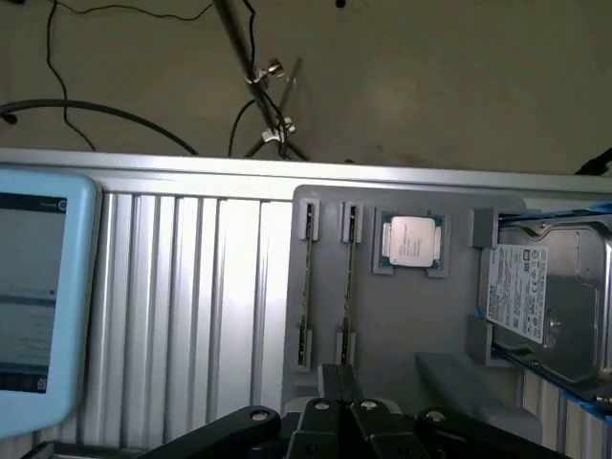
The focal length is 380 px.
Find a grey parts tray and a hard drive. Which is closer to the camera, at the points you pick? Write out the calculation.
Grey parts tray: pixel (408, 311), depth ≈ 33.1 cm
Hard drive: pixel (545, 277), depth ≈ 23.4 cm
Comparison: 23.4 < 33.1
Closer to the camera: hard drive
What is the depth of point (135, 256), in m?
0.346
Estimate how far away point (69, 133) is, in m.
1.202
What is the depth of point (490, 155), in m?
1.196
